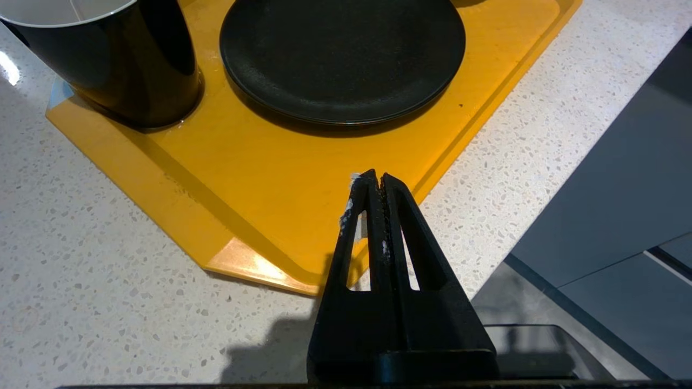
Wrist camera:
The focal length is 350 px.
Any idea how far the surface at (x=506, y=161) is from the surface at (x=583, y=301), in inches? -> 34.9
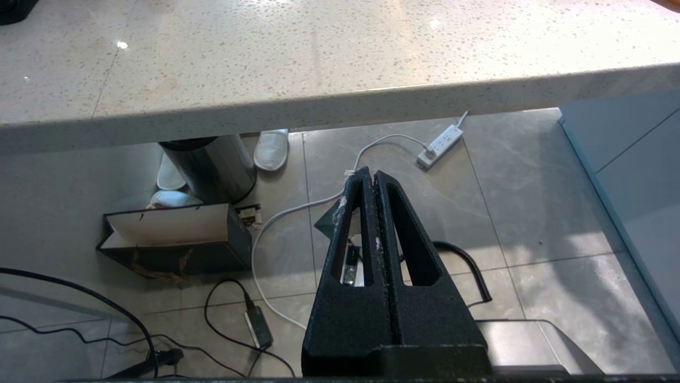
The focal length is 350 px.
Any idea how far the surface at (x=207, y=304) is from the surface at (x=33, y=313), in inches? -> 15.7
